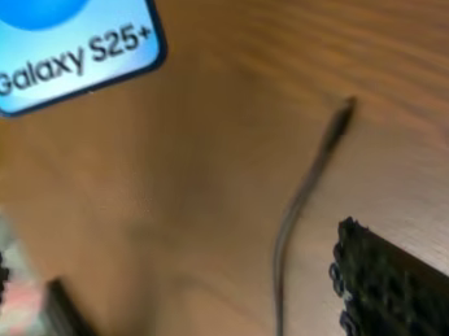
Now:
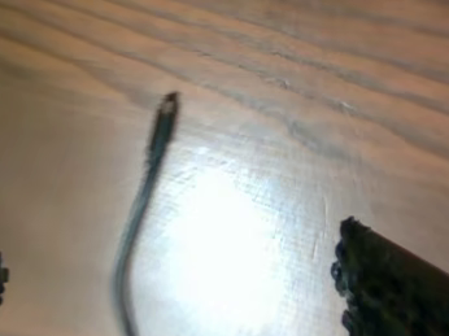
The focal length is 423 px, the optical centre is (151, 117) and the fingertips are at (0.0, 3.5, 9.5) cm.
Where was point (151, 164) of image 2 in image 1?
[323, 151]
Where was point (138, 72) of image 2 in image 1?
[330, 80]
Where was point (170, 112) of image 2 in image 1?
[347, 112]
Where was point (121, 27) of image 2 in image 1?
[326, 49]
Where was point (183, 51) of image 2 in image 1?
[368, 67]
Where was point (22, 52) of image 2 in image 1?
[257, 64]
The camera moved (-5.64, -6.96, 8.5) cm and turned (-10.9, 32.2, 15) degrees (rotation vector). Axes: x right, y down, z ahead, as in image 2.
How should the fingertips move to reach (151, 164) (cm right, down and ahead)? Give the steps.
In image 1: (323, 151)
Lens distortion: small
Without the rotation = (323, 151) rotated by (10.9, -32.2, -15) degrees = (70, 57)
Parallax in y = 57 − 164 = -107 px
Pixels from centre = 57 − 117 = -60 px
Depth = (focal length × move down − pixels from centre × move ahead) / parallax = (423 × (-6.96) − (-60) × 8.5) / (-107) = (-2944.08 − (-510)) / (-107) = -2434.08 / (-107) = 22.7 cm
Right of the camera = (x − centre x) × depth / focal length = (151 − 151) × 22.7 / 423 = 0.0 cm
Down from the camera = (y − centre y) × depth / focal length = (164 − 117) × 22.7 / 423 = 2.5 cm
From the fingertips = (right, down, depth) − fingertips = (0.0, 2.5, 22.7) − (0.0, 3.5, 9.5) = (0.0, -1.0, 13.2) cm
Between the fingers? no
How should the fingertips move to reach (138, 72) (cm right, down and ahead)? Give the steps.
In image 1: (330, 80)
Lens distortion: small
Without the rotation = (330, 80) rotated by (10.9, -32.2, -15) degrees = (60, -13)
Parallax in y = -13 − 72 = -85 px
Pixels from centre = -13 − 117 = -130 px
Depth = (focal length × move down − pixels from centre × move ahead) / parallax = (423 × (-6.96) − (-130) × 8.5) / (-85) = (-2944.08 − (-1105)) / (-85) = -1839.08 / (-85) = 21.6 cm
Right of the camera = (x − centre x) × depth / focal length = (138 − 151) × 21.6 / 423 = -0.7 cm
Down from the camera = (y − centre y) × depth / focal length = (72 − 117) × 21.6 / 423 = -2.3 cm
From the fingertips = (right, down, depth) − fingertips = (-0.7, -2.3, 21.6) − (0.0, 3.5, 9.5) = (-0.7, -5.8, 12.1) cm
Between the fingers? no
